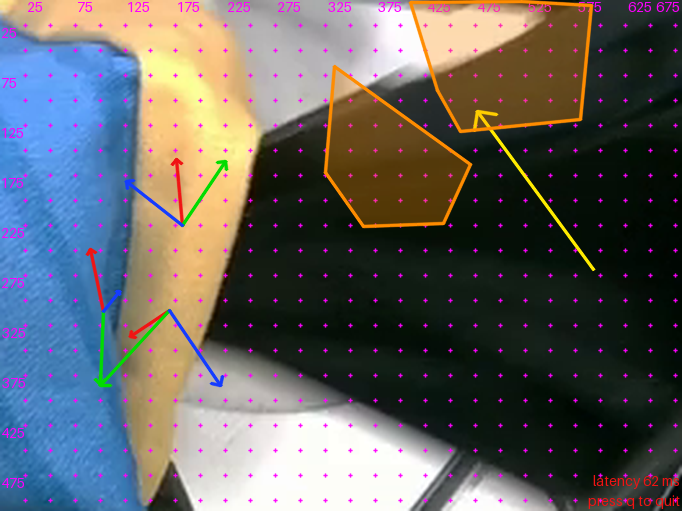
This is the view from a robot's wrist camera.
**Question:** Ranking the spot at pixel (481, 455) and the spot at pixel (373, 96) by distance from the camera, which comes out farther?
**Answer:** the spot at pixel (481, 455)

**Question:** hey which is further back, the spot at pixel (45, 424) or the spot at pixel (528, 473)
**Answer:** the spot at pixel (528, 473)

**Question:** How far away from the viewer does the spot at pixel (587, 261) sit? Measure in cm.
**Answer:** 11.9 cm

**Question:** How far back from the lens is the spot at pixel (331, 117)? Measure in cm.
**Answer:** 12.0 cm

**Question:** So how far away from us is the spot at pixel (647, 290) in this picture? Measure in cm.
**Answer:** 11.8 cm

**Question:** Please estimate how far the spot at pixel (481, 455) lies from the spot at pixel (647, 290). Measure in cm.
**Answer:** 3.5 cm

